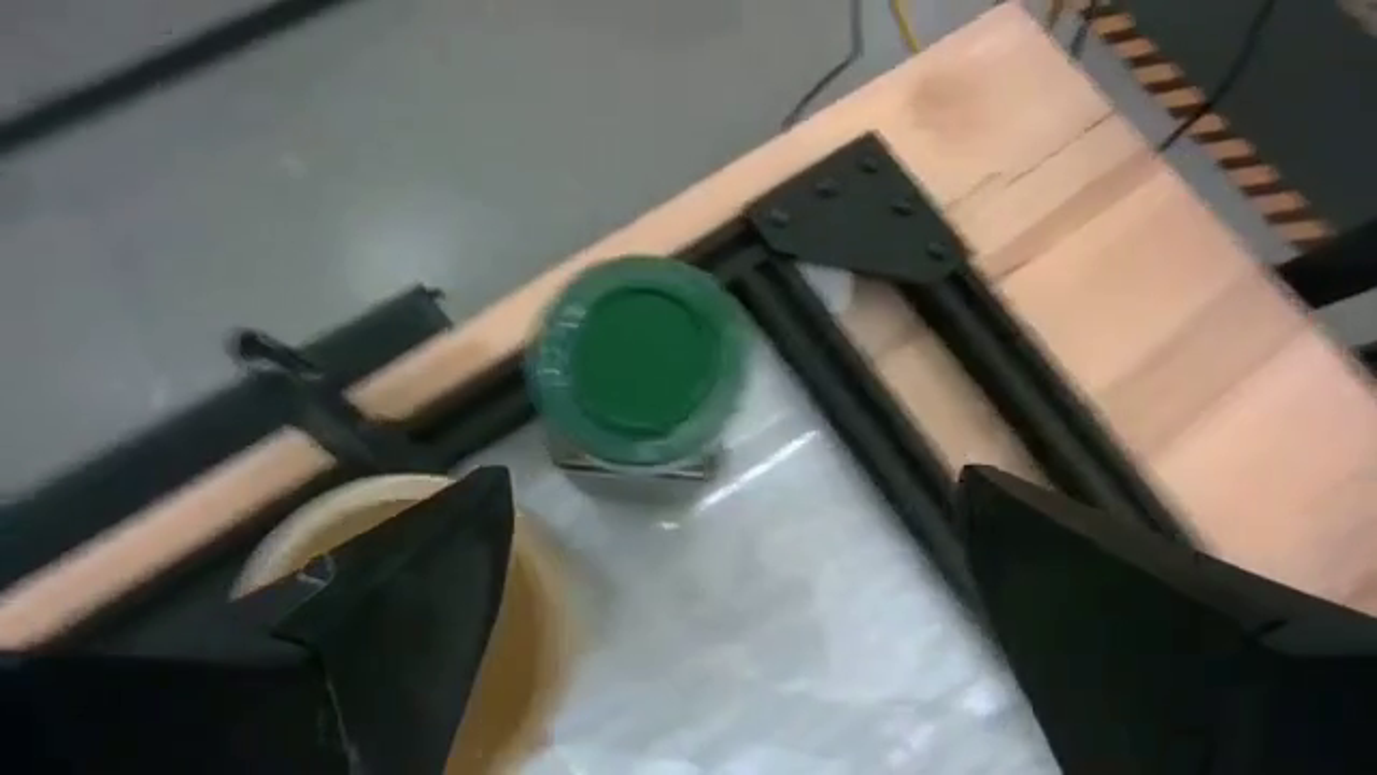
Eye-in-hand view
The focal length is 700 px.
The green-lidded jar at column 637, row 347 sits 0.149 m from the camera.
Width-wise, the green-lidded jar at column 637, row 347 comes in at 0.045 m.
